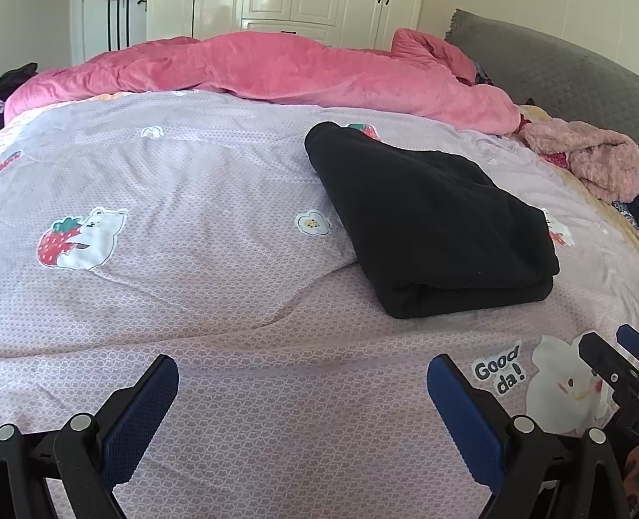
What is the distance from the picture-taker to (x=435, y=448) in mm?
136

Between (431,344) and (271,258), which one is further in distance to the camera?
(271,258)

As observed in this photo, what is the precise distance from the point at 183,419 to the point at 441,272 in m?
0.176

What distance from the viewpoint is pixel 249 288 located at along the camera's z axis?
0.678ft

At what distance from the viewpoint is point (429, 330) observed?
0.195m

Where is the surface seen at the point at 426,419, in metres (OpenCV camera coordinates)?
(0.061, 0.089, 0.148)

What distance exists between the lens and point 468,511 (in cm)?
10.6

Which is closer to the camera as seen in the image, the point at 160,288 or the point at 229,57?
the point at 160,288

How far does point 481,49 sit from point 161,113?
195.5cm

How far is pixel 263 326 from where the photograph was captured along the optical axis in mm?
183

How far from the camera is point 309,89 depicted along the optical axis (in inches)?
19.82

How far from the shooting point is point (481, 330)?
199 millimetres

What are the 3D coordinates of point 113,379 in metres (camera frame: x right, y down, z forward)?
(-0.108, 0.062, 0.127)

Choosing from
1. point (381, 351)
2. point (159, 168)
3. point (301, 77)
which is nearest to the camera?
point (381, 351)

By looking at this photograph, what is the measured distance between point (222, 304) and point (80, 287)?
0.364 feet

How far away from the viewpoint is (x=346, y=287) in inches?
8.75

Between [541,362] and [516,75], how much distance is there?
1.771 m

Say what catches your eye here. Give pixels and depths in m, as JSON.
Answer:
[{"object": "black garment", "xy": [430, 217], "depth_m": 0.210}, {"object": "pink duvet", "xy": [281, 76], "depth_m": 0.507}, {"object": "lilac bedspread", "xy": [201, 306], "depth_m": 0.185}]
